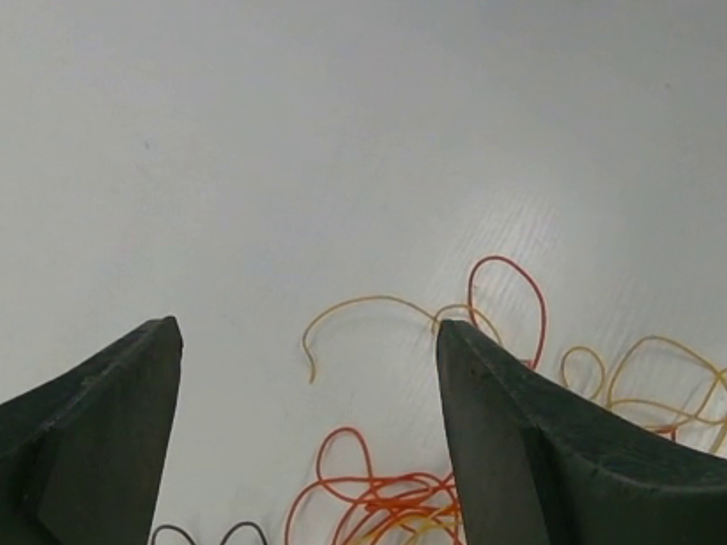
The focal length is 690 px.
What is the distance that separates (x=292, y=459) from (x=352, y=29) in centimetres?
26.8

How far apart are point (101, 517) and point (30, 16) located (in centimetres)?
47.8

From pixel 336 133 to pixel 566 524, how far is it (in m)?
0.36

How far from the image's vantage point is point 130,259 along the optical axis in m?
0.39

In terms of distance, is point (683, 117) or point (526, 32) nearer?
point (683, 117)

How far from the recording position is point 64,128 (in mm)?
435

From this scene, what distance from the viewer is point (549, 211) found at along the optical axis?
0.38 metres

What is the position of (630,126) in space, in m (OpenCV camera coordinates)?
(0.150, -0.082, 0.393)

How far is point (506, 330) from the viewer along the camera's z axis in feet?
1.17

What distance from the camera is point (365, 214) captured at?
1.277ft

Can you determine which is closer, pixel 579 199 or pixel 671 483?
pixel 671 483

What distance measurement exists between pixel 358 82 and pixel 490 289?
155mm

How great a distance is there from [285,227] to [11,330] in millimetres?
167

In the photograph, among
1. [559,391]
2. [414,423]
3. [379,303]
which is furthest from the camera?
[379,303]

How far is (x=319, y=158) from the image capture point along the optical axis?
1.334 feet

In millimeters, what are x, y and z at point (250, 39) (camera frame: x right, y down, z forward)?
(-74, -152, 446)

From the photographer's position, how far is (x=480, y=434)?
0.343 feet

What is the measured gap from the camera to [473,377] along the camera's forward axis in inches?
4.33

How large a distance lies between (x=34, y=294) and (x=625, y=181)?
33.9cm

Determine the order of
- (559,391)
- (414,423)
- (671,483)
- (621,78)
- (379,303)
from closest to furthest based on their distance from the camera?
(671,483)
(559,391)
(414,423)
(379,303)
(621,78)

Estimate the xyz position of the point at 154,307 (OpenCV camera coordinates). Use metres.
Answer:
(-0.116, 0.019, 0.382)

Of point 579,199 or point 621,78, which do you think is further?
point 621,78

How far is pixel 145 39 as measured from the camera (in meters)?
0.46
